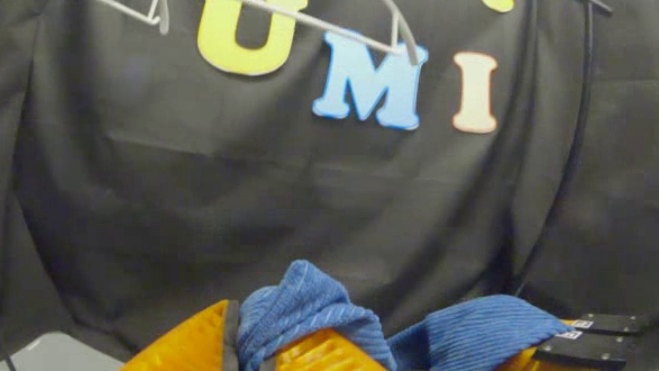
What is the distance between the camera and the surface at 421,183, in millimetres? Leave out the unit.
1094
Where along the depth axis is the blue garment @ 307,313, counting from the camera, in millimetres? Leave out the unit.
123
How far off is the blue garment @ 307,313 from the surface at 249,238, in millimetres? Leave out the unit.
888
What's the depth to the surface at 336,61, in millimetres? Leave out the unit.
1008
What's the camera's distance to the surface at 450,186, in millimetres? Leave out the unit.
1122
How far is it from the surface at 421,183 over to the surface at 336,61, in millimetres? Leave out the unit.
496
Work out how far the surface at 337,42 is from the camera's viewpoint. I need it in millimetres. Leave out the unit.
1006
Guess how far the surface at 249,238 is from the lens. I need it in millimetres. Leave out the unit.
977
